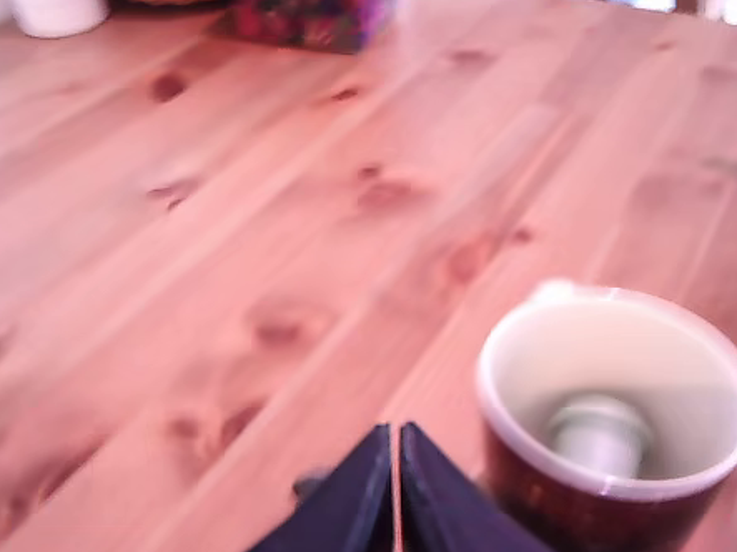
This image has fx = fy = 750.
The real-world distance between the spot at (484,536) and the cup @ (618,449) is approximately 19.1 centimeters.
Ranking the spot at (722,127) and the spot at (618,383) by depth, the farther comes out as the spot at (722,127).
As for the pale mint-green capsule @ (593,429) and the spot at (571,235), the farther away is the spot at (571,235).
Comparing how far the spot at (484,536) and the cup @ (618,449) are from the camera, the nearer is the spot at (484,536).
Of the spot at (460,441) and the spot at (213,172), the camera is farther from the spot at (213,172).
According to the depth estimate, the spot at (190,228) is 43.2 centimeters from the camera.
